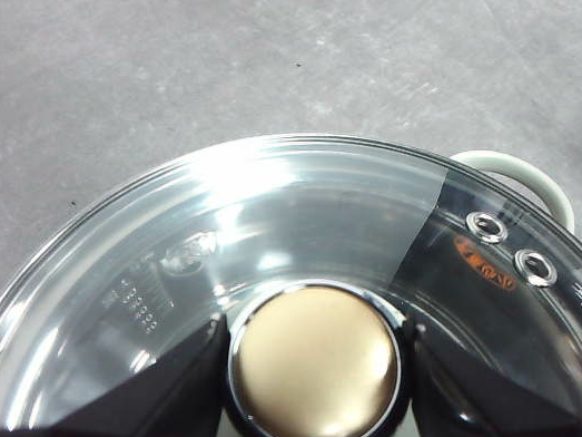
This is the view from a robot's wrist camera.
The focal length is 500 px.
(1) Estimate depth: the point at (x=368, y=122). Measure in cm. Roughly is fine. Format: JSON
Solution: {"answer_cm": 43}
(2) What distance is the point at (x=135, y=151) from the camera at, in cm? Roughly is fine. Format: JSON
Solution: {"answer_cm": 41}
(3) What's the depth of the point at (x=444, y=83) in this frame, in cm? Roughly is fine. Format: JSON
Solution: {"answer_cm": 45}
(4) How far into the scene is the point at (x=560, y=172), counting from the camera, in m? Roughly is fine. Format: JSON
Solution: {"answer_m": 0.40}
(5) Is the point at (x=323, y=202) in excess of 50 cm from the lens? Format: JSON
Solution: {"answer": false}
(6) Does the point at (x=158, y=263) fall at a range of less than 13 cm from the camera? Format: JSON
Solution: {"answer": false}
